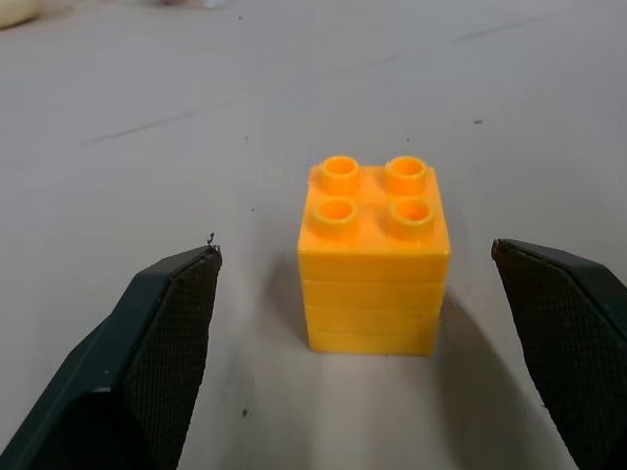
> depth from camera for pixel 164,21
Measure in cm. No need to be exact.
30
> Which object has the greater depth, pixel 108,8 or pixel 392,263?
pixel 108,8
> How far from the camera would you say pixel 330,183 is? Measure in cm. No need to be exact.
10
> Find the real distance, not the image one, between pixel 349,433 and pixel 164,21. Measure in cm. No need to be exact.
31
